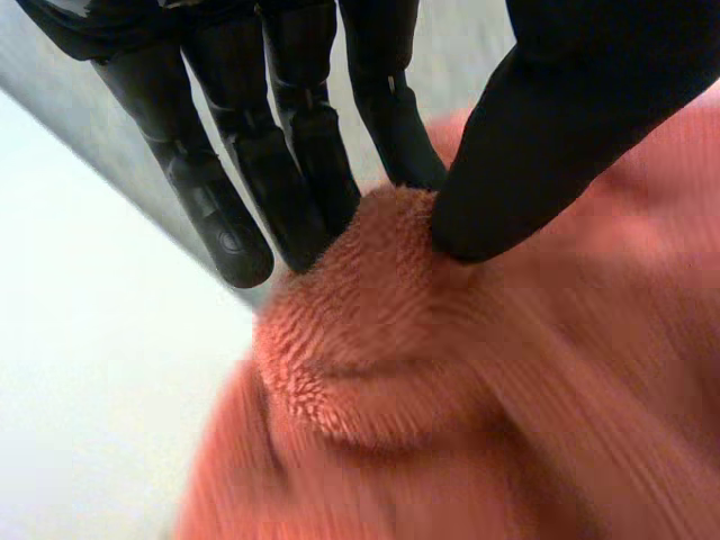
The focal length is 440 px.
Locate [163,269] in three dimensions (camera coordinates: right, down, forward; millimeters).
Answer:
(-216, -5, 481)

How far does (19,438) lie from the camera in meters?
0.314

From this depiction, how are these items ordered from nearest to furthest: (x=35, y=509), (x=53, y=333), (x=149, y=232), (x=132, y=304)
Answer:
1. (x=35, y=509)
2. (x=53, y=333)
3. (x=132, y=304)
4. (x=149, y=232)

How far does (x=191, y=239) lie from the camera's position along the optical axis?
1.721 feet

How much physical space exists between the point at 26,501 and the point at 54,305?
6.12 inches

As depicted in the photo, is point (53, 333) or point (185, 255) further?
point (185, 255)

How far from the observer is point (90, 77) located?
19.32 inches

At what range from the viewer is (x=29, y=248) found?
41.2 cm

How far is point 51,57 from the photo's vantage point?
0.487m

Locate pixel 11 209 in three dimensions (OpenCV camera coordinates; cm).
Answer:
(-34.4, -6.3, 43.0)

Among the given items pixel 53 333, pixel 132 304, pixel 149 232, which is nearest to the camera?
pixel 53 333

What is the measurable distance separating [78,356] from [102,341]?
0.023 meters

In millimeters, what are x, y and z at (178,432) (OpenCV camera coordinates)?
(-156, 136, 375)

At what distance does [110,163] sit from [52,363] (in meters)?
0.260

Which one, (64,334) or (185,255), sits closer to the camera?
(64,334)

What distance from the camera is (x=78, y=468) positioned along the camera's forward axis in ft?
1.066

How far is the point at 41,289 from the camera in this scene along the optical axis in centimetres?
38.2

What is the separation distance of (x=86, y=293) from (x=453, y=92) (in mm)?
426

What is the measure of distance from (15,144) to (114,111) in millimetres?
104

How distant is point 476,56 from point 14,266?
500mm

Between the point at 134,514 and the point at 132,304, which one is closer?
the point at 134,514

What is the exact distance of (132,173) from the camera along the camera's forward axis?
51.1 cm

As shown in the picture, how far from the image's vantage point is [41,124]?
49.5cm
